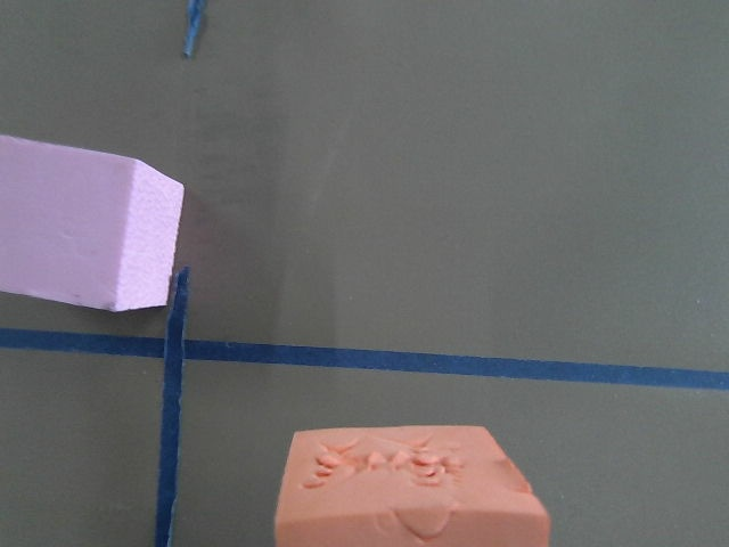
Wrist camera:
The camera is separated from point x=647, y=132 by 28.1 centimetres.
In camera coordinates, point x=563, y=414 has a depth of 27.8 centimetres.
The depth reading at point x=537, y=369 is 27.7 centimetres.
